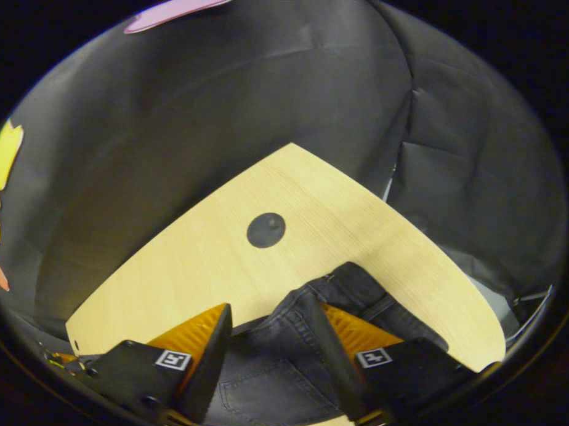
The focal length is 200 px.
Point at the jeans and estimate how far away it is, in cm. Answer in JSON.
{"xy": [276, 375], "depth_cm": 13.2}
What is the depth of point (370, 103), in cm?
30.4
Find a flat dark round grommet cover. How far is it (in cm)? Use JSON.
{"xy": [266, 230], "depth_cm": 26.0}
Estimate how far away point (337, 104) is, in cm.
30.6
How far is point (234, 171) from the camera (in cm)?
36.2
